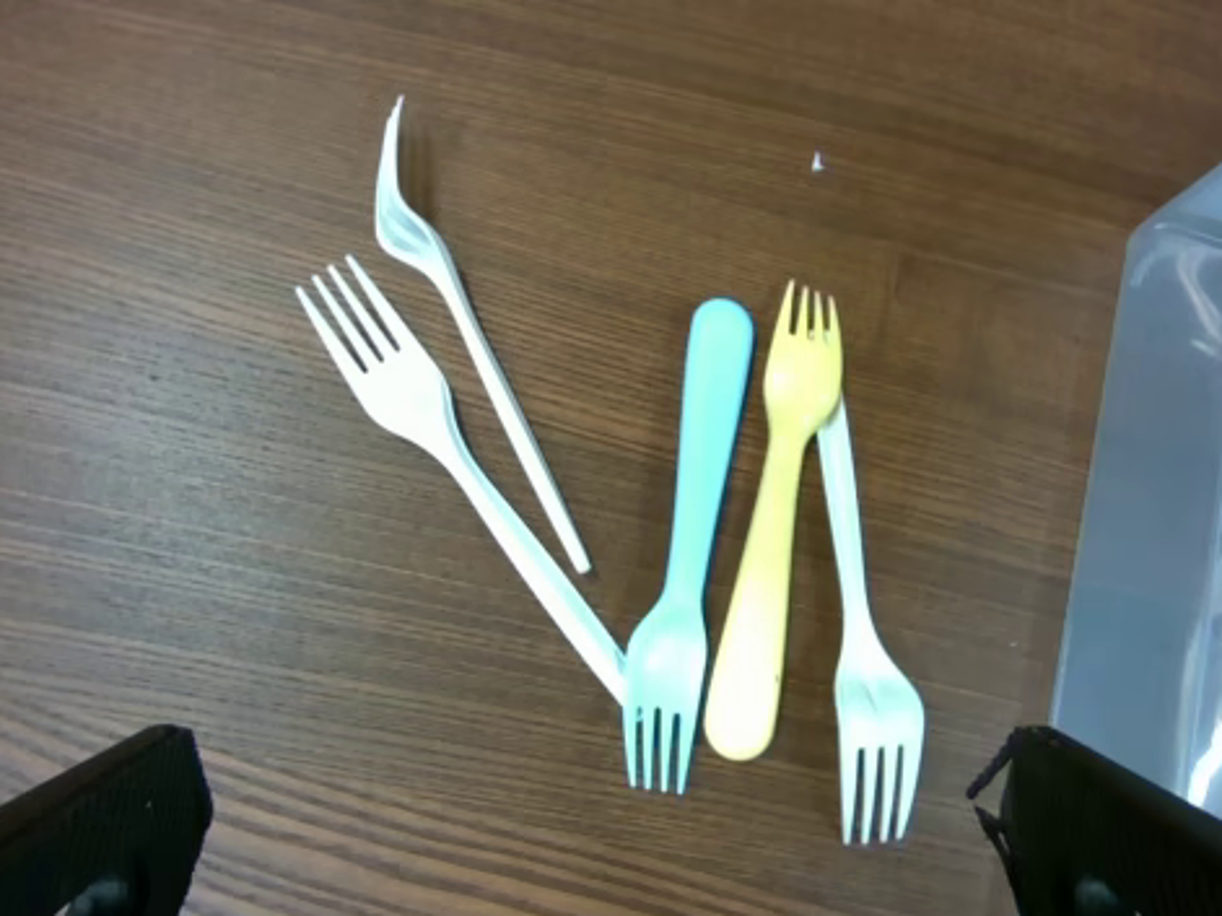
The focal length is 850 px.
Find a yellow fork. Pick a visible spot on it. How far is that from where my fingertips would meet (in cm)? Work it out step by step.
Where the fingertips would meet: at (600, 767), depth ≈ 9.5 cm
Yellow fork: at (805, 351), depth ≈ 28.3 cm
Ahead = object depth − fingertip depth = 28.3 − 9.5 = 18.8 cm
Right of the fingertips ≈ 6.7 cm
Down from the fingertips ≈ -7.3 cm
Distance = √(ahead² + right² + down²) = √(18.8² + 6.7² + (-7.3)²) = 21.3 cm
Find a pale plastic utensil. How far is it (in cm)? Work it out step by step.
Pixel: (668, 639)
Edge pixels: (647, 787), (720, 299)
Apparent size = √((720 − 647)² + (787 − 299)²) = 493 px
True size ≈ 15.9 cm
Depth = focal length × true size ÷ apparent size = 850 × 15.9 ÷ 493 = 27.4 cm
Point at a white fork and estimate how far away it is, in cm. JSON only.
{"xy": [880, 709], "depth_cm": 26.1}
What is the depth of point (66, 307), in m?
0.268
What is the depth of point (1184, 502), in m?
0.250
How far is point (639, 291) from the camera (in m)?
0.290
